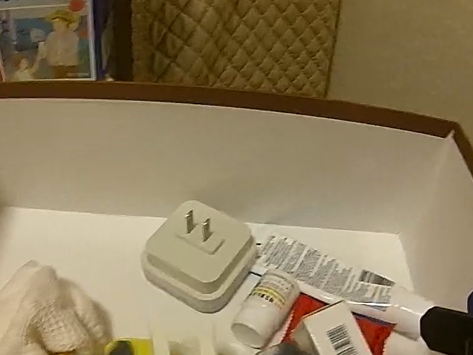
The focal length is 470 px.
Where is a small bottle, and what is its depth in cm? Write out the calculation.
Pixel: (265, 303)
Opposite edges: (245, 345), (284, 275)
Span in the image = √((284 - 245)² + (345 - 275)²) = 80 px
Physical span ≈ 5.3 cm
Depth = focal length × physical span / span in the image = 470 × 5.3 / 80 = 31.1 cm
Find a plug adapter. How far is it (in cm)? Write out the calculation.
Pixel: (198, 263)
Opposite edges: (157, 229), (244, 281)
Span in the image = √((244 - 157)² + (281 - 229)²) = 101 px
Physical span ≈ 6.7 cm
Depth = focal length × physical span / span in the image = 470 × 6.7 / 101 = 31.2 cm
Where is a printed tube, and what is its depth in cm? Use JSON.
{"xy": [321, 272], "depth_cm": 32.4}
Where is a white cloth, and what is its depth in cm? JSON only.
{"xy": [38, 322], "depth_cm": 23.1}
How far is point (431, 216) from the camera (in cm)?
31.0
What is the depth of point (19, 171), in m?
0.316
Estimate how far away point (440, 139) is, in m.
0.281
